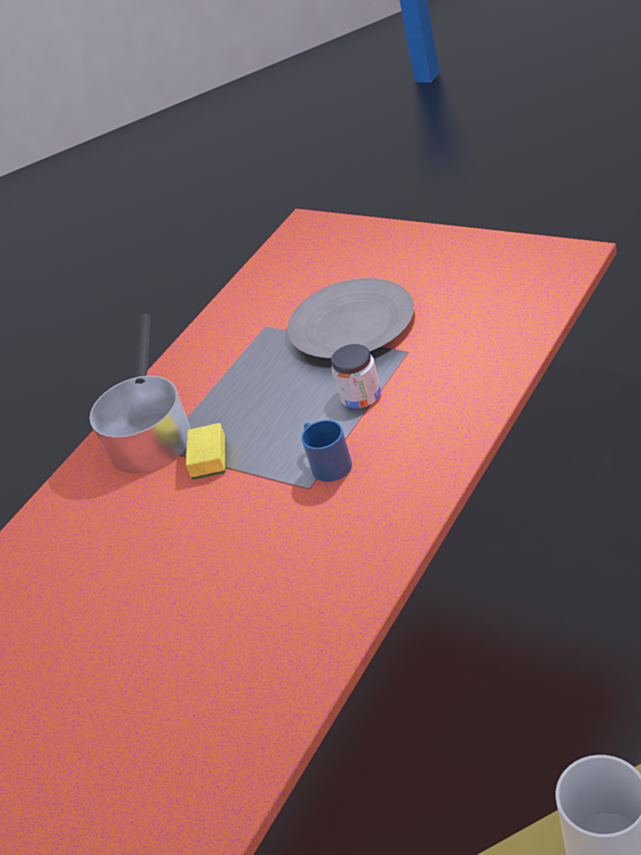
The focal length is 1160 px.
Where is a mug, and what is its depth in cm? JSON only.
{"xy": [326, 450], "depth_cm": 197.5}
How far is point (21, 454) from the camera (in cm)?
352.6
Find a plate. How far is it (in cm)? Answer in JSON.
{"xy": [350, 316], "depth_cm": 236.7}
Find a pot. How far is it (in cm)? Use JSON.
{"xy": [138, 414], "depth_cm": 227.1}
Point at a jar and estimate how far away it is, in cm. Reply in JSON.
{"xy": [355, 376], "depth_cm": 209.7}
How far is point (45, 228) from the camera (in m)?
4.569
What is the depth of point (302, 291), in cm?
248.5
